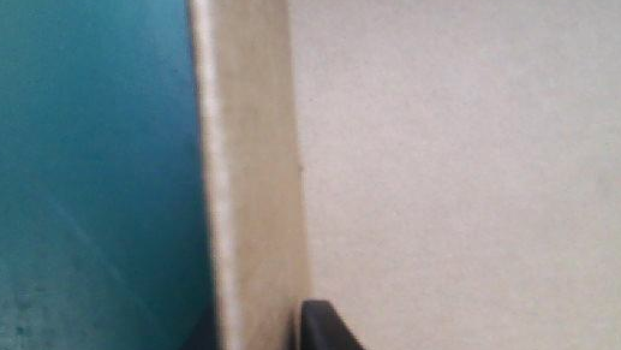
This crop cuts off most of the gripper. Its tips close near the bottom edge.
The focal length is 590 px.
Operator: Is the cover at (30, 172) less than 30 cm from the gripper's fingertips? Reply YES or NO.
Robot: YES.
